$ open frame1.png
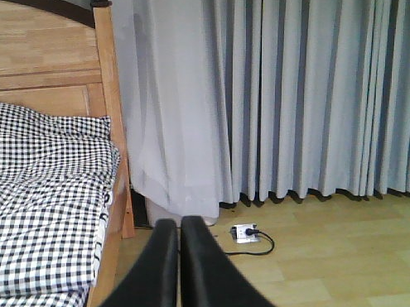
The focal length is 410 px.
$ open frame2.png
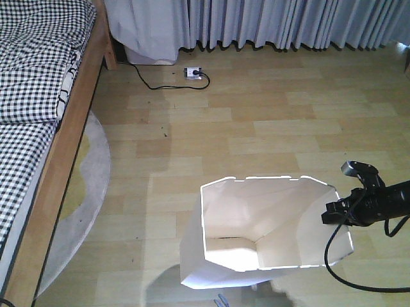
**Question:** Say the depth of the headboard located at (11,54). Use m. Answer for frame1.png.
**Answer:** 1.59 m

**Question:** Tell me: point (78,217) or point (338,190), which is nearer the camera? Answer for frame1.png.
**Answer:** point (78,217)

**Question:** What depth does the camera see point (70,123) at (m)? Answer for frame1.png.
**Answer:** 1.65 m

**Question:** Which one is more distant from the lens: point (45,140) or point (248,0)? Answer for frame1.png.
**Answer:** point (248,0)

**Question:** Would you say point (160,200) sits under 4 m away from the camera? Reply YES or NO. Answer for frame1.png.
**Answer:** YES

